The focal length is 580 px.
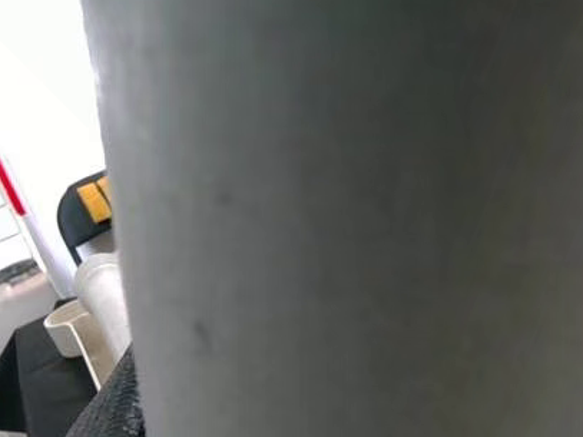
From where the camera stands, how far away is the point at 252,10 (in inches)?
1.83

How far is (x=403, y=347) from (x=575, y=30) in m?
0.029

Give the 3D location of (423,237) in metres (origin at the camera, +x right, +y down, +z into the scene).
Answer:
(0.011, 0.002, 0.049)

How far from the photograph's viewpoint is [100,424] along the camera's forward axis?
6.7 cm

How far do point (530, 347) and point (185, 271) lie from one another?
3.2 cm

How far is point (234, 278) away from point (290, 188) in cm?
1.0

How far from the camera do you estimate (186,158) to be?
0.168ft

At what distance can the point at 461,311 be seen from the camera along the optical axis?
5.1 centimetres

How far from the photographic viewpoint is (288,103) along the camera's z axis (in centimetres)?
4.7

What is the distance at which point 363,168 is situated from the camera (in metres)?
0.048

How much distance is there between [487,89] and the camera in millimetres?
46

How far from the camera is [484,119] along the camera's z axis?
0.047 meters

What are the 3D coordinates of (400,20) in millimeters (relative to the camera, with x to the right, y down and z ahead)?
(8, -15, 45)

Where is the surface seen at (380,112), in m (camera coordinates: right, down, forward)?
(0.007, -0.008, 0.047)

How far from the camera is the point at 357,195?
4.9 cm

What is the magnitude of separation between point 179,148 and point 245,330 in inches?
0.70
